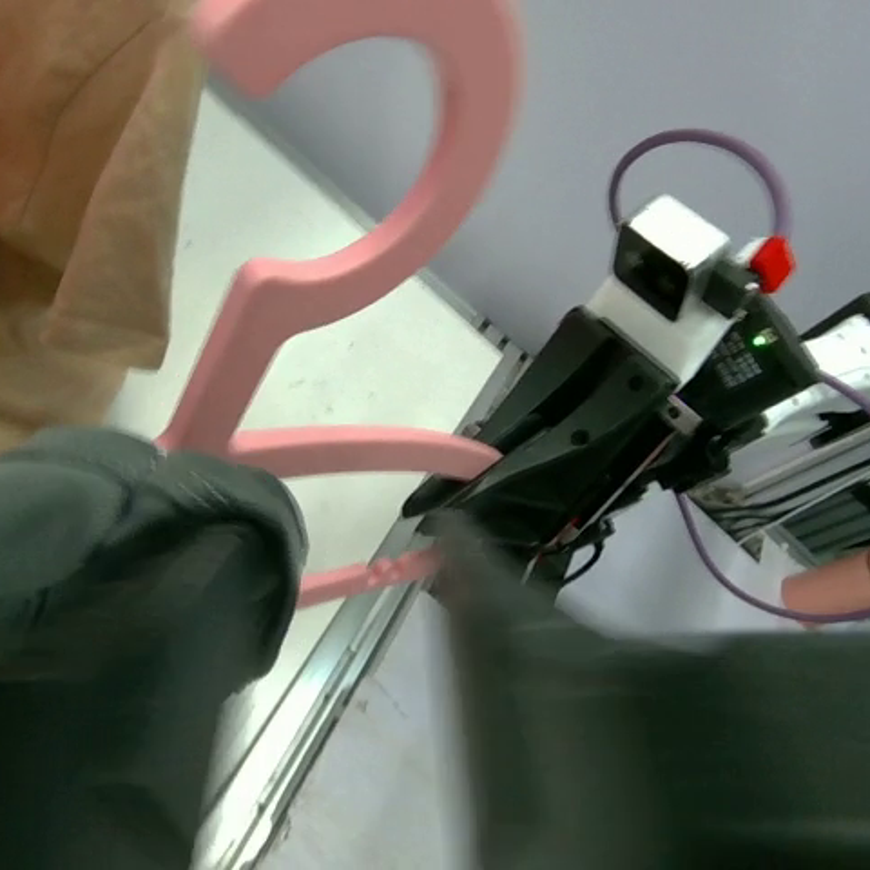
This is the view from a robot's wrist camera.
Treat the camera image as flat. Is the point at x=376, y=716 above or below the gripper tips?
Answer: below
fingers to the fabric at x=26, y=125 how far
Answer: roughly 34.3 centimetres
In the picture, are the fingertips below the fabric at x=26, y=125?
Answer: yes
